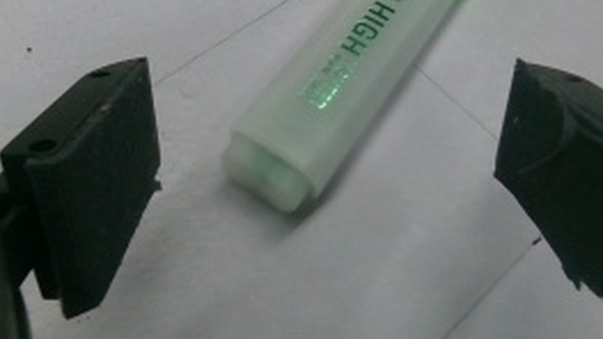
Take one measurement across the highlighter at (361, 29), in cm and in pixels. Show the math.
True span: about 2.4 cm
Edges: (334, 10), (410, 65)
Apparent span = sqrt((410 - 334)^2 + (65 - 10)^2) = 94 px
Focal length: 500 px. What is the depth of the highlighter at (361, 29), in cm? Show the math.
Depth = focal length * true span / apparent span = 500 * 2.4 / 94 = 12.8 cm
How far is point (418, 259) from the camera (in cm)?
11.5
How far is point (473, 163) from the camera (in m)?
0.126
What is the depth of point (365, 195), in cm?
12.1
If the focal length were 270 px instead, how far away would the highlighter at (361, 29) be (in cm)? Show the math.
Depth = focal length * true span / apparent span = 270 * 2.4 / 94 = 6.9 cm
